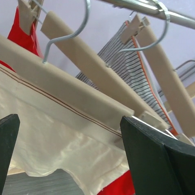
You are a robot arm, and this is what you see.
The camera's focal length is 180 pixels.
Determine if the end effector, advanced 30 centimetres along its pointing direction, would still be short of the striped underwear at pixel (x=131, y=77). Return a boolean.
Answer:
False
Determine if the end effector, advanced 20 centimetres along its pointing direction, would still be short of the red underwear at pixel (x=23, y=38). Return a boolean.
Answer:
False
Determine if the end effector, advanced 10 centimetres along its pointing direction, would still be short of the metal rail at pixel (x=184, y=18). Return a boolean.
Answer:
False
